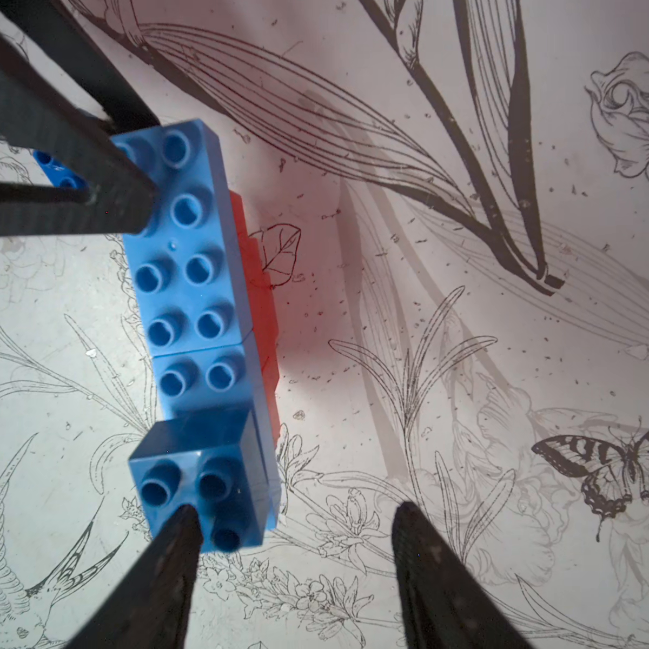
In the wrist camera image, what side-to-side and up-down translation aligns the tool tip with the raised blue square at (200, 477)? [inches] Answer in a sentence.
Shift 1.0 in to the left and 0.4 in up.

